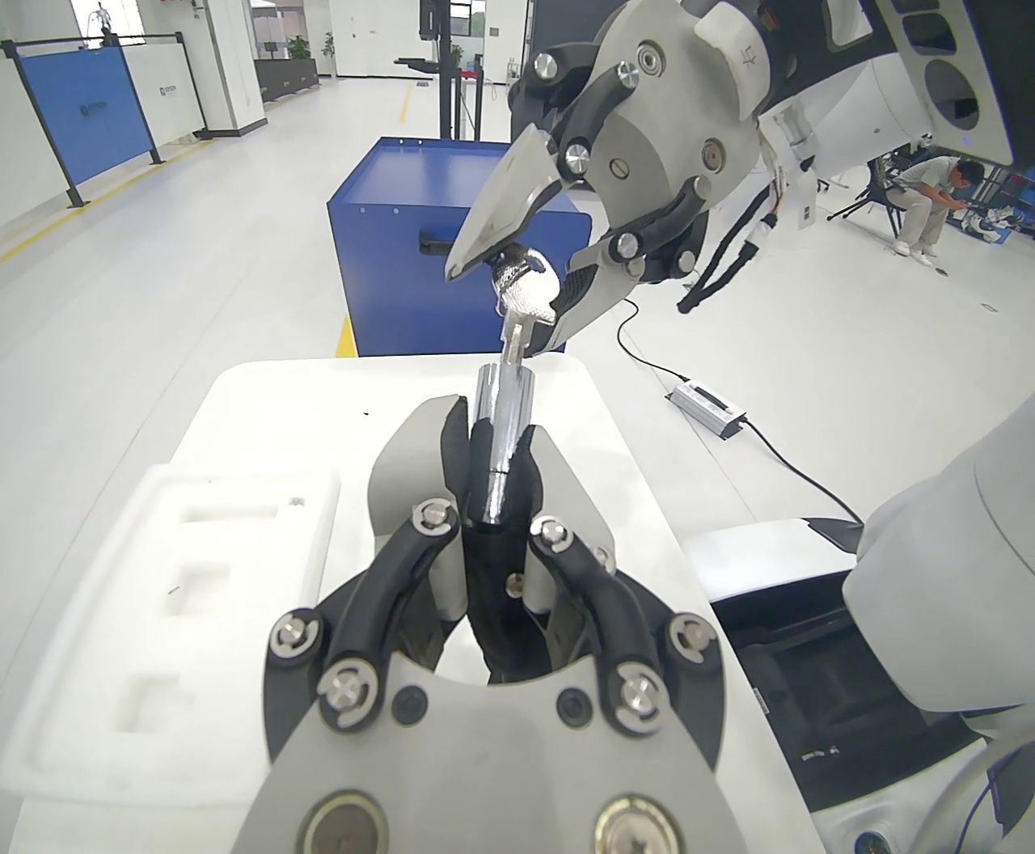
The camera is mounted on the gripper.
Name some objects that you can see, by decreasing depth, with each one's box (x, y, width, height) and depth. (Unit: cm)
1. green potted plant: [287, 36, 24, 23], 523.5 cm
2. black chair: [826, 158, 79, 81], 356.6 cm
3. silver power adapter: [668, 381, 78, 59], 145.8 cm
4. blue metal cabinet: [327, 137, 264, 219], 66.0 cm
5. white foam tray: [0, 465, 340, 341], 27.4 cm

